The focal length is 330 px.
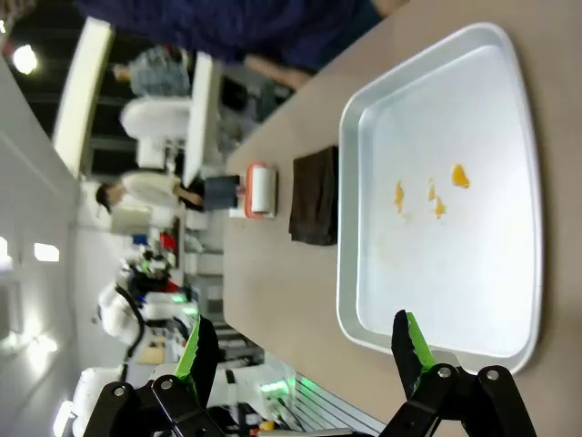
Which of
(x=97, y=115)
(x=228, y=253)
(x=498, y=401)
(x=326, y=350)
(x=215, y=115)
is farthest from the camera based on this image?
(x=97, y=115)

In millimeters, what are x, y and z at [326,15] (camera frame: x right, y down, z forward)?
(66, -395, 544)

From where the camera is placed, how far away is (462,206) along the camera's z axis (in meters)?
0.324

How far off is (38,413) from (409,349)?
168.31 inches

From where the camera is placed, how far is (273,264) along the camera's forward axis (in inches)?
30.52

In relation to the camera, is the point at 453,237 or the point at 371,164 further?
the point at 371,164

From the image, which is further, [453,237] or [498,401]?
[453,237]

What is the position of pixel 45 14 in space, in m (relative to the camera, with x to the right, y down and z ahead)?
(-4.013, -3.420, 3.496)

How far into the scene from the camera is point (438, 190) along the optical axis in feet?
1.168

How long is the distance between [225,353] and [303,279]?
2.040 m

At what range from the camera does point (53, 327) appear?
3.476m

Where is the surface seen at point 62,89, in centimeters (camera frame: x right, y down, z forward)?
(-357.9, -210.1, 401.5)

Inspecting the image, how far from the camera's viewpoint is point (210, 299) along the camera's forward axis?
8.706 ft

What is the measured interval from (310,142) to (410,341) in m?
0.575

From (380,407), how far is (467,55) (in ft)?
1.530

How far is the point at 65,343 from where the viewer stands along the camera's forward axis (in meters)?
3.909

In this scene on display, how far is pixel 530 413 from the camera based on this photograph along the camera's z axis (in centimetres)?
21.2

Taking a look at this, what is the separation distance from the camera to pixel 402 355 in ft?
0.372

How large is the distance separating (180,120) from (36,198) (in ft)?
6.348

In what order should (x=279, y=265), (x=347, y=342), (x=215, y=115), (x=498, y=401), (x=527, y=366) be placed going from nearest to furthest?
1. (x=498, y=401)
2. (x=527, y=366)
3. (x=347, y=342)
4. (x=279, y=265)
5. (x=215, y=115)

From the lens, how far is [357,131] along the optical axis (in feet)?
1.632

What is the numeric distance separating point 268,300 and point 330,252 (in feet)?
0.977

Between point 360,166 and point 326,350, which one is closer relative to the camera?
point 360,166
